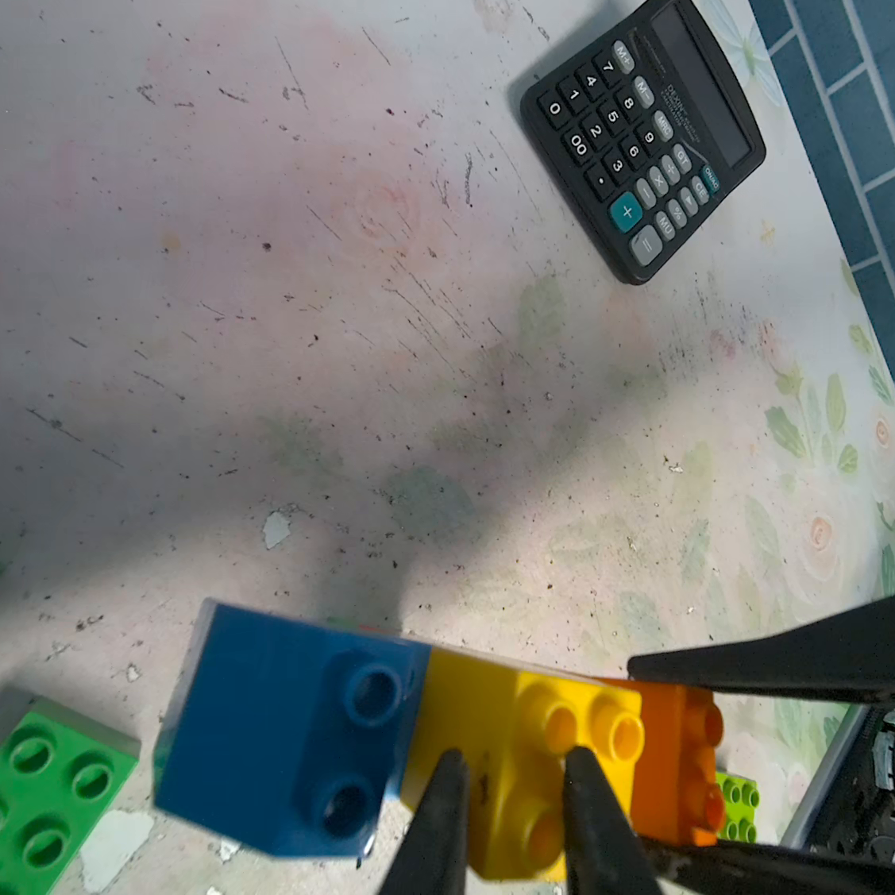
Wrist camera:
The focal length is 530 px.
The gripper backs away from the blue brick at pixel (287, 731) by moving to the right.
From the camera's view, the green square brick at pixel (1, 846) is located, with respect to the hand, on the left.
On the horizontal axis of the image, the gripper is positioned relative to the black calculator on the left.
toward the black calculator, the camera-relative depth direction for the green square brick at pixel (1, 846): farther
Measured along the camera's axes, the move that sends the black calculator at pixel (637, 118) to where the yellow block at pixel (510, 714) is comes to 73 mm left, 227 mm down and 230 mm back.
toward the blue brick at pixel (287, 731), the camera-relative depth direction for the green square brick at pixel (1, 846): closer
